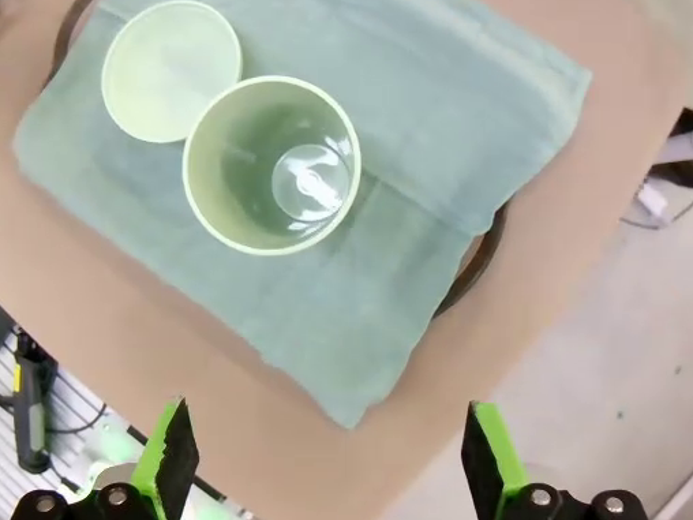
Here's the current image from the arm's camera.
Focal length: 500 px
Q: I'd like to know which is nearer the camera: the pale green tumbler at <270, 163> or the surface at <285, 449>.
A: the pale green tumbler at <270, 163>
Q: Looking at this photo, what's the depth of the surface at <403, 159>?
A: 14.9 in
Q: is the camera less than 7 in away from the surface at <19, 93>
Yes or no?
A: no
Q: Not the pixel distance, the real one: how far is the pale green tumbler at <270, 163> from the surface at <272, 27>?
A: 4.7 in
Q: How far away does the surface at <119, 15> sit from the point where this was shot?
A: 14.5 in
